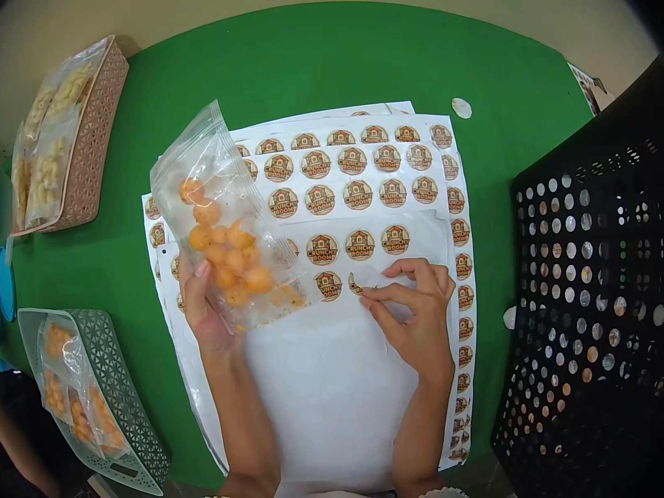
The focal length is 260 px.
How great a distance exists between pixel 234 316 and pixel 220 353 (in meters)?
0.046

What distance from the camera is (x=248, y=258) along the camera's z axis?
0.168m

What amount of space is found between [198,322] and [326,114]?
249 mm

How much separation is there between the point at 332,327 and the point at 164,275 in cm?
19.6

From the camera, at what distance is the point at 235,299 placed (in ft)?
0.581

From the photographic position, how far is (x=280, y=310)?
0.181m

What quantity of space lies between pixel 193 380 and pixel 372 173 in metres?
0.320

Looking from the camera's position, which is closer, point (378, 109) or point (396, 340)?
point (396, 340)

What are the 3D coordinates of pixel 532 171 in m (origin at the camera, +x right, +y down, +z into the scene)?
(0.245, -0.089, 0.226)

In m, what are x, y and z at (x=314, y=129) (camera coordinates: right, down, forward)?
(-0.018, -0.131, 0.259)

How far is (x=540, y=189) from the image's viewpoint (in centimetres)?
20.7

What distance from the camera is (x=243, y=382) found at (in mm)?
220

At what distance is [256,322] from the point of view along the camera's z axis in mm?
186

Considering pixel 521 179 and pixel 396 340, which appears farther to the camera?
pixel 521 179

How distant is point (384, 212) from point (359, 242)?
0.042 m

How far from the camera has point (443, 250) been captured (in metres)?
0.264

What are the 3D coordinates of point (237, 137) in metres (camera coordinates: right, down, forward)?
(-0.107, -0.126, 0.256)

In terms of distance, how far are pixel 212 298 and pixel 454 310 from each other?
0.253 m

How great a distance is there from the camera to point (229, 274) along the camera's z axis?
17.1 centimetres

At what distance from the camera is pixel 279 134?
0.844ft
